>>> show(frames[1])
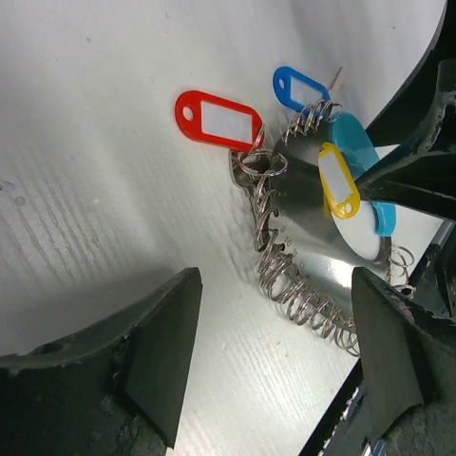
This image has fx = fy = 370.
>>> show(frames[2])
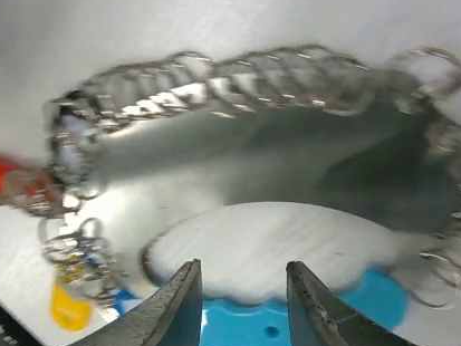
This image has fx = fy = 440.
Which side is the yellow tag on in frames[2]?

left

